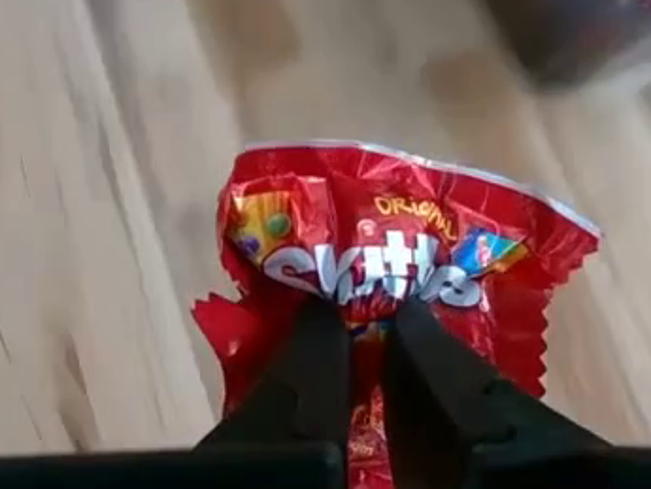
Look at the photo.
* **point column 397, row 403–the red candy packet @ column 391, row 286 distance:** 24 mm
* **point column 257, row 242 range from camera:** 109 mm
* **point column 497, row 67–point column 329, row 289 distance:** 211 mm
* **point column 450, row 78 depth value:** 276 mm
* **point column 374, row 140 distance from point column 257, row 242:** 169 mm
